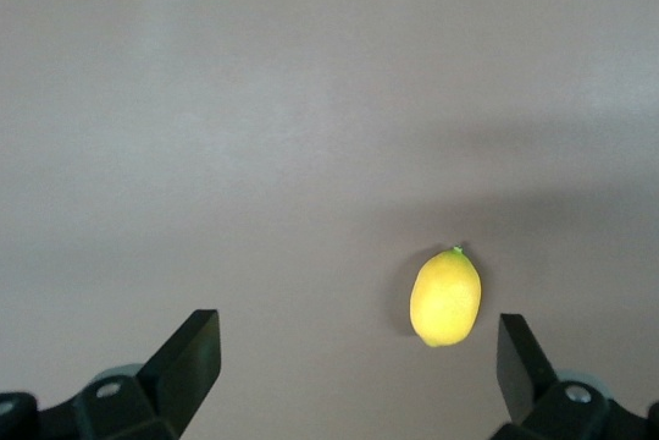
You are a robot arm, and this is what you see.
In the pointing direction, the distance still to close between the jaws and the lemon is 25.2 cm.
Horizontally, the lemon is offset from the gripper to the right.
